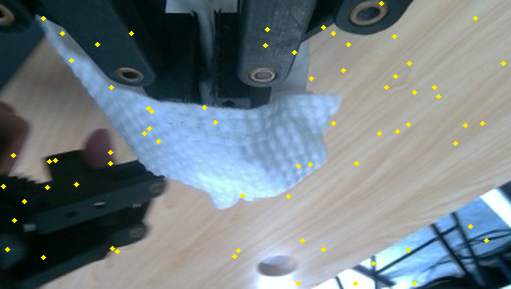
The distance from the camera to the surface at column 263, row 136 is 3.7 inches.
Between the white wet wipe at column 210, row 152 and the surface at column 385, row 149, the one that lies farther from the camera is the surface at column 385, row 149.
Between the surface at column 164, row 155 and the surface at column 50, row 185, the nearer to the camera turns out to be the surface at column 164, row 155.
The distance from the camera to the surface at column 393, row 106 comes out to 9.7 inches.
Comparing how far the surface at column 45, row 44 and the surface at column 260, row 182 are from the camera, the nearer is the surface at column 260, row 182.
